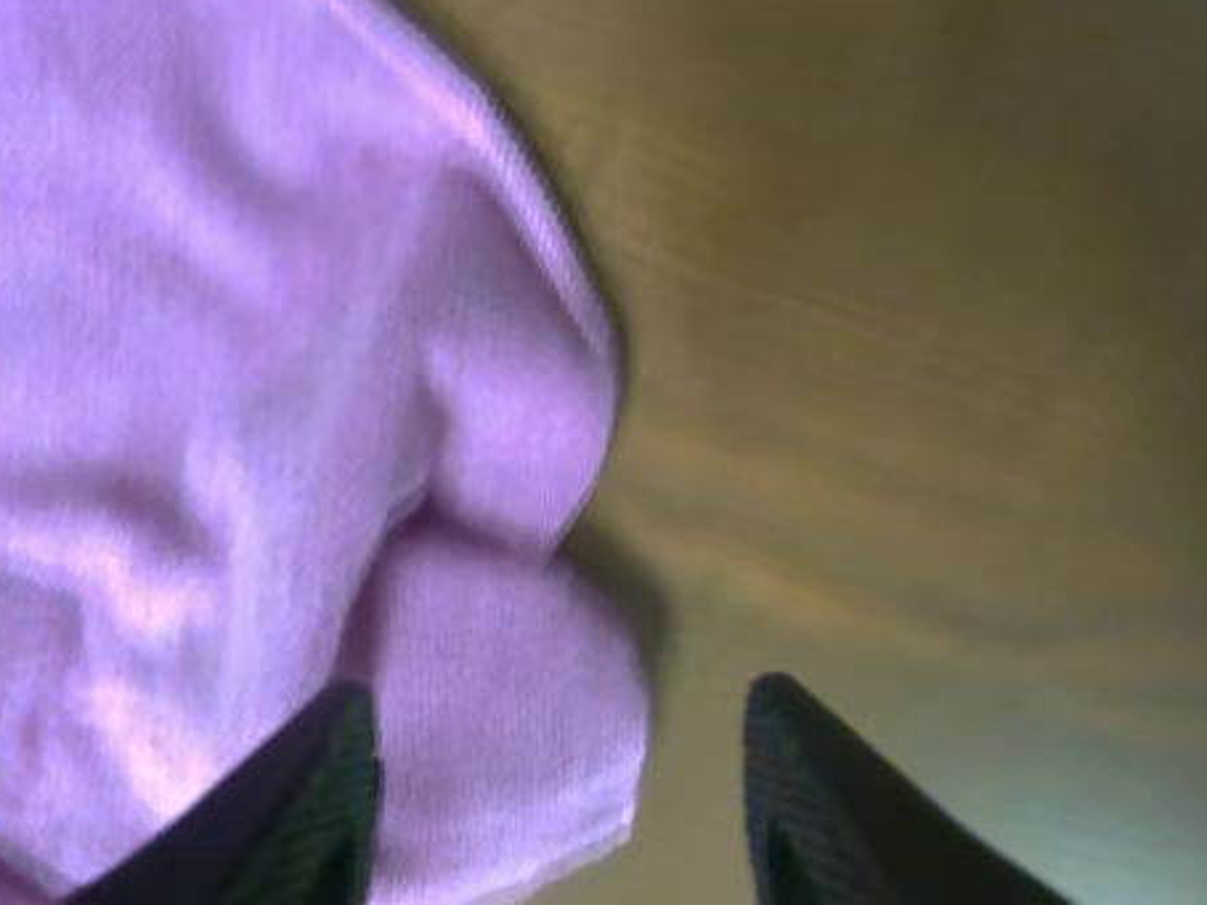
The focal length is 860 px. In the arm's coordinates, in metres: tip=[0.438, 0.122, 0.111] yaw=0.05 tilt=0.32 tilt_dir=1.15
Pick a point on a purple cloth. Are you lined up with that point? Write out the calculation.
Purple cloth: pixel (165, 351)
Spot straight below the gripper: (478, 494)
Error right in the image ≈ -0.071 m
Error up in the image ≈ 0.036 m
Image right, in the arm's axes = (cos(yaw), sin(yaw)) = (cos(0.05), sin(0.05)) = (0.999, 0.050)
Image up, in the arm's axes = (-sin(yaw), cos(yaw)) = (-0.050, 0.999)
Move = error right × image right + error up × image up = -0.071 × (0.999, 0.050) + 0.036 × (-0.050, 0.999) = (-0.073, 0.032) m
Target = tip + move = (0.438, 0.122) + (-0.073, 0.032) = (0.365, 0.154) m
Length of the move = √((-0.073)² + 0.032²) = 0.080 m
Lined up (within 0.02 m)? 0.080 ≥ 0.02, so no
